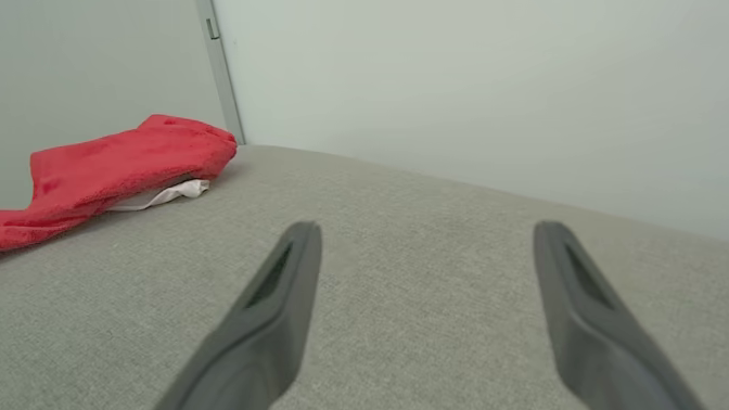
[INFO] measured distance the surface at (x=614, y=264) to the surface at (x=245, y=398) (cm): 33.2
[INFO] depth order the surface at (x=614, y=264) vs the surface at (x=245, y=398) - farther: surface at (x=614, y=264)
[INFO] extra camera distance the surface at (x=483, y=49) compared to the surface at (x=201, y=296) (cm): 27.9
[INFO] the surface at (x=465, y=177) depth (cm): 74.5
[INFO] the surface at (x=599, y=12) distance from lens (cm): 53.8
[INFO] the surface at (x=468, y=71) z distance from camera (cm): 67.6
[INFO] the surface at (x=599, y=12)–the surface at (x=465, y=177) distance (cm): 28.5
